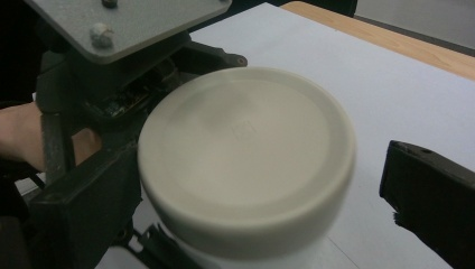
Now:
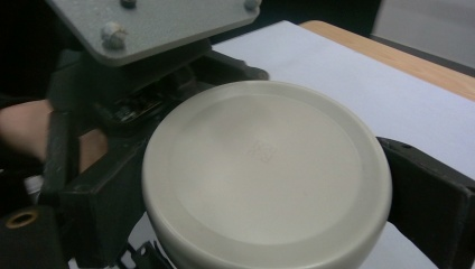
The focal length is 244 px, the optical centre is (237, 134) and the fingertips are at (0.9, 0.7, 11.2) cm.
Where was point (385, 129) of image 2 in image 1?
[364, 101]
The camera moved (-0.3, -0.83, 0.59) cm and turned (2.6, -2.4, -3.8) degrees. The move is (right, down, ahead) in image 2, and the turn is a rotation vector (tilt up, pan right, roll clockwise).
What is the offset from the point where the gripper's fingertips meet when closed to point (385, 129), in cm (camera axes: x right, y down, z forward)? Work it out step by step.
In image 1: (364, 101)
Lens distortion: small
Without the rotation = (364, 101) rotated by (-2.6, 2.4, 3.8) degrees = (378, 121)
Disparity in y = 121 − 129 = -8 px, too small to triangulate
Depth ≈ 30.4 cm
Right of the camera ≈ 18.7 cm
Down from the camera ≈ -0.6 cm
From the fingertips = (right, down, depth) − fingertips = (18.7, -0.6, 30.4) − (0.9, 0.7, 11.2) = (17.8, -1.3, 19.2) cm
If I closed now, would that point be between the fingertips? no
